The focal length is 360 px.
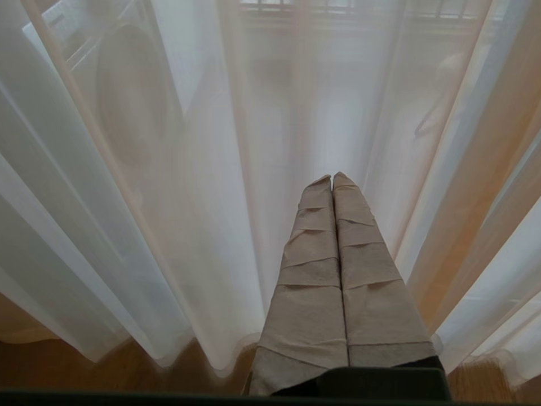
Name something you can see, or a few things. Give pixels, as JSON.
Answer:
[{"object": "sheers", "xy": [175, 168]}]

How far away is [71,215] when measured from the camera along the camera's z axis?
77.1cm

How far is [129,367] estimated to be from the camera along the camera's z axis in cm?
113.4

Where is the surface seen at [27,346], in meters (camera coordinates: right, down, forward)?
(-0.762, 0.452, 1.198)

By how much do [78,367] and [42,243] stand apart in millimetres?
528

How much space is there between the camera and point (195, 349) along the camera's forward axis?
1.15 m

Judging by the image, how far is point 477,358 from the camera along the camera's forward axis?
105.1cm

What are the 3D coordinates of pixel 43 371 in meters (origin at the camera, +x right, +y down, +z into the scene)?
(-0.687, 0.511, 1.151)

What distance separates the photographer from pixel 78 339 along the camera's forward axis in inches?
42.80

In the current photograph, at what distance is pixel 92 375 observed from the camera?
1.13m

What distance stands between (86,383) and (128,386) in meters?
0.13

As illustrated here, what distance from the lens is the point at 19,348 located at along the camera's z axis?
47.19 inches

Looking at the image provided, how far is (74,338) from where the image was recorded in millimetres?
1074

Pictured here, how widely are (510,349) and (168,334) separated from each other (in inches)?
39.55

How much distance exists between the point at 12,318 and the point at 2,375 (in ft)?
0.67

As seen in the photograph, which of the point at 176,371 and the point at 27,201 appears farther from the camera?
the point at 176,371
